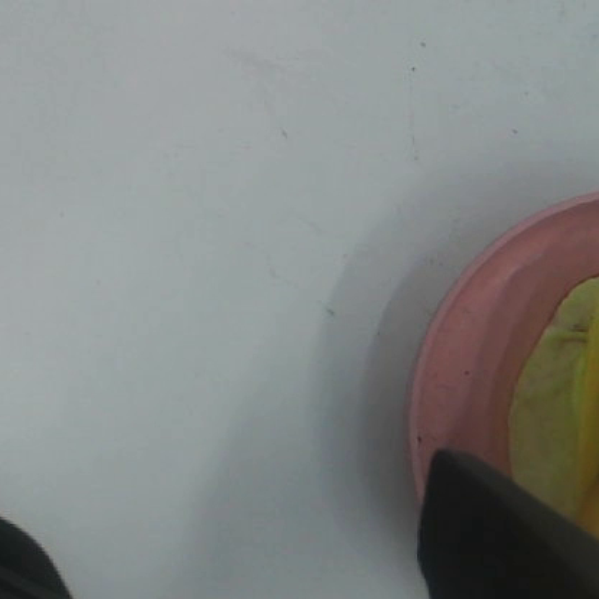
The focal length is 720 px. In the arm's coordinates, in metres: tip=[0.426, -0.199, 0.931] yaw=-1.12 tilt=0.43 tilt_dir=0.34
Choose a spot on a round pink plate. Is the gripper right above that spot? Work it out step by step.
Round pink plate: pixel (466, 363)
Where the gripper would land: (172, 420)
Offset right in the image ≈ 0.124 m
Offset up in the image ≈ 0.025 m
Image right, in the arm's axes = (cos(yaw), sin(yaw)) = (cos(-1.12), sin(-1.12)) = (0.436, -0.900)
Image up, in the arm's axes = (-sin(yaw), cos(yaw)) = (0.900, 0.436)
Move = offset right · image right + offset up · image up = 0.124 · (0.436, -0.900) + 0.025 · (0.900, 0.436) = (0.077, -0.101) m
Goal = tip + move = (0.426, -0.199) + (0.077, -0.101) = (0.503, -0.300) m
Length of the move = √(0.077² + (-0.101)²) = 0.127 m
Lined up (within 0.02 m)? 0.127 ≥ 0.02, so no
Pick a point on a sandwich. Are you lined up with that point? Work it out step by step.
Sandwich: pixel (596, 412)
Where the gripper would land: (172, 420)
Offset right in the image ≈ 0.164 m
Offset up in the image ≈ 0.007 m
Image right, in the arm's axes = (cos(yaw), sin(yaw)) = (cos(-1.12), sin(-1.12)) = (0.436, -0.900)
Image up, in the arm's axes = (-sin(yaw), cos(yaw)) = (0.900, 0.436)
Move = offset right · image right + offset up · image up = 0.164 · (0.436, -0.900) + 0.007 · (0.900, 0.436) = (0.078, -0.145) m
Goal = tip + move = (0.426, -0.199) + (0.078, -0.145) = (0.504, -0.344) m
Length of the move = √(0.078² + (-0.145)²) = 0.165 m
Lined up (within 0.02 m)? 0.165 ≥ 0.02, so no
